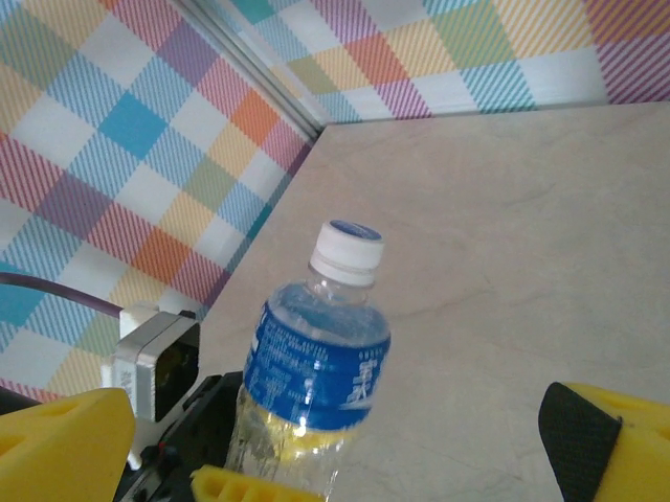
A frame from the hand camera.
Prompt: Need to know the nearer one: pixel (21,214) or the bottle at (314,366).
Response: the bottle at (314,366)

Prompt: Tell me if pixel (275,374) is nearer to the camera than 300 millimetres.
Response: yes

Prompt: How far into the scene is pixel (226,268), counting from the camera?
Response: 897 millimetres

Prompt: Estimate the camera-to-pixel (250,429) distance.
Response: 198 millimetres

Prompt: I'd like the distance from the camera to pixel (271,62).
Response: 808 millimetres

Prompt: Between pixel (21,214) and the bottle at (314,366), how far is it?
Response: 691 millimetres

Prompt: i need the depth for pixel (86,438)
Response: 77 millimetres

